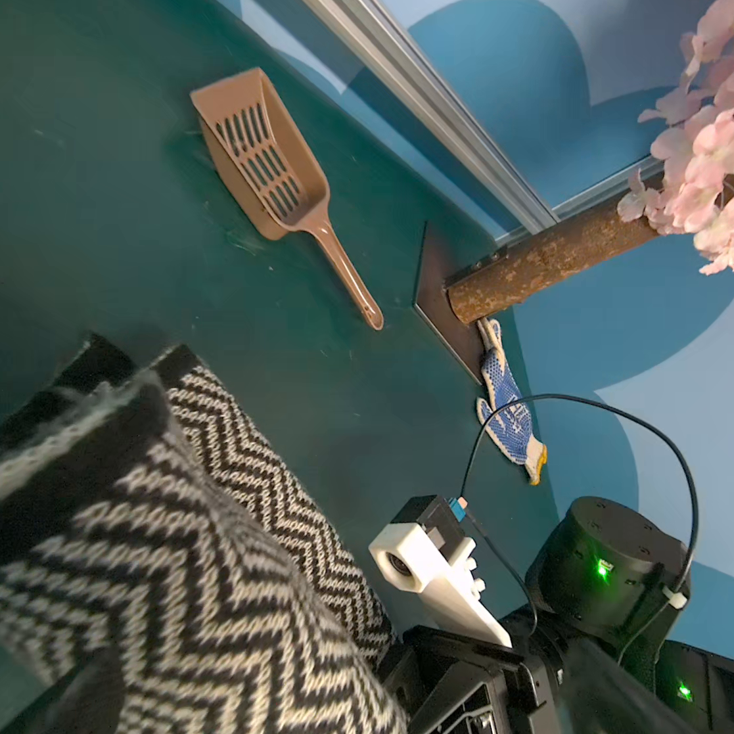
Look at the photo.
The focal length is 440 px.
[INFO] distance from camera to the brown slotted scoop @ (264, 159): 30.8 cm.
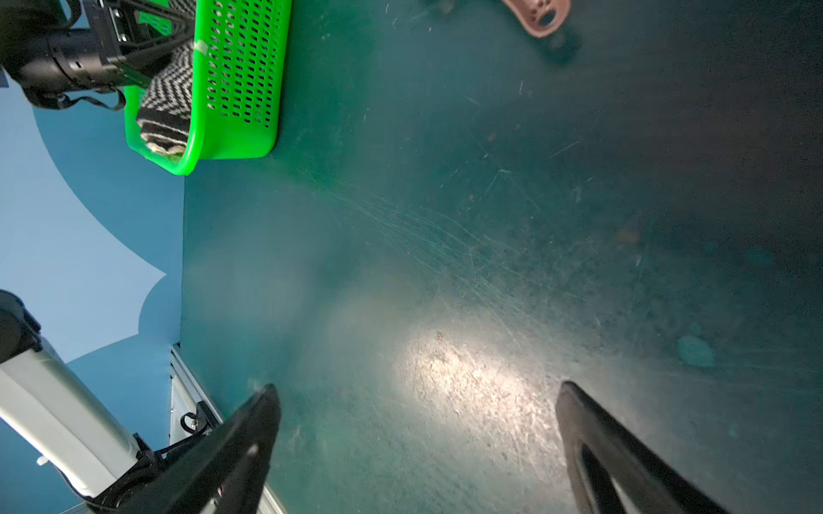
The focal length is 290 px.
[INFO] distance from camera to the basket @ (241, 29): 28.7 cm.
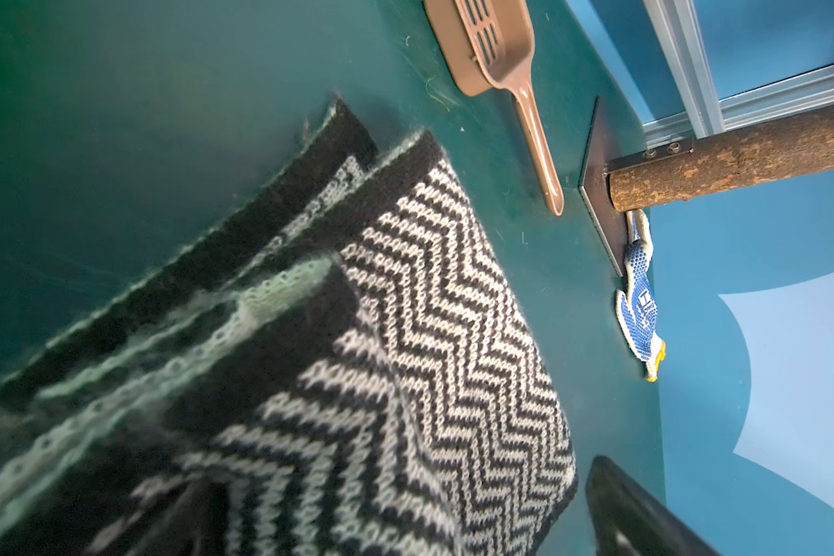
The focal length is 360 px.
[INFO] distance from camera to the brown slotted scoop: 21.6 cm.
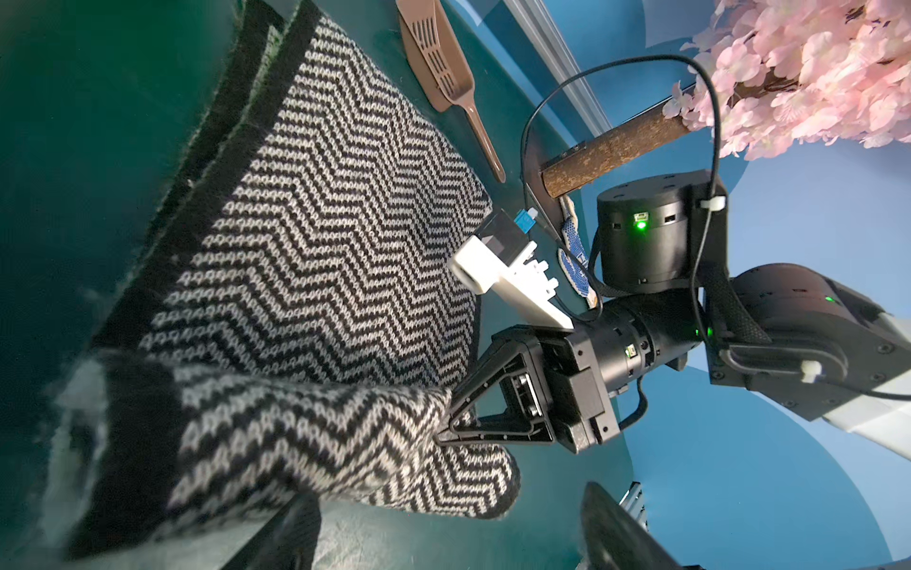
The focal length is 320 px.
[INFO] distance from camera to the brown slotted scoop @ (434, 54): 33.2 cm.
